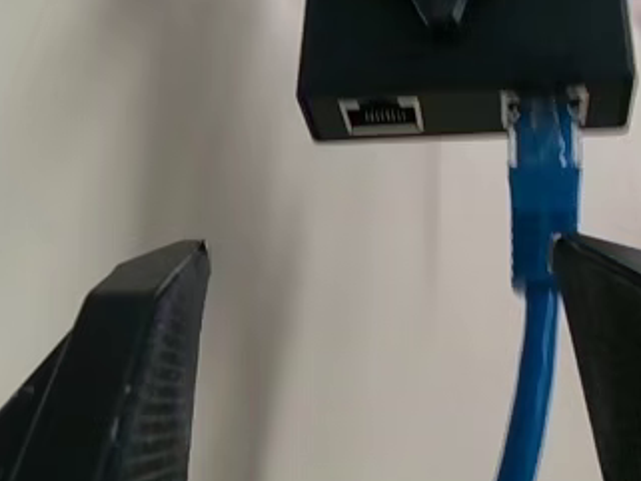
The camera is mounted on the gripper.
Q: Camera distance of pixel <574, 46> (cm)? Answer in JSON.
A: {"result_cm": 13.2}
Q: How far does the camera sit from pixel <232, 170> (cm)? Answer in JSON.
A: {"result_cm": 23.9}
Q: From the camera, how far is pixel <50, 192> (cm)? Answer in JSON.
A: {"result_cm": 18.7}
Q: Depth estimate for pixel <492, 66>, please. (Unit: cm) Answer in JSON.
A: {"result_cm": 13.3}
Q: Which is closer: pixel <626, 312>, pixel <562, 4>? Answer in JSON.
A: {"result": "pixel <626, 312>"}
Q: what is distance of pixel <454, 94> to the camera
(Unit: cm) Answer in JSON.
A: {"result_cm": 13.5}
